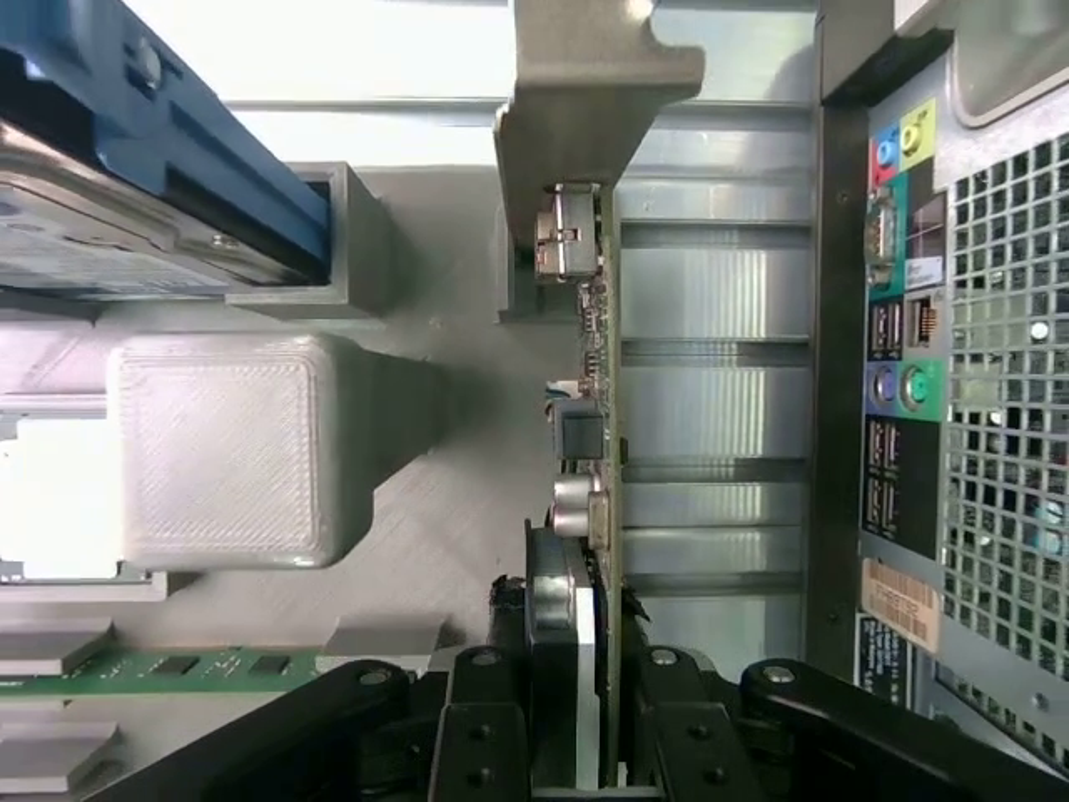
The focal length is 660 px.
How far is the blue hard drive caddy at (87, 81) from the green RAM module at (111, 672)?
roughly 18.8 cm

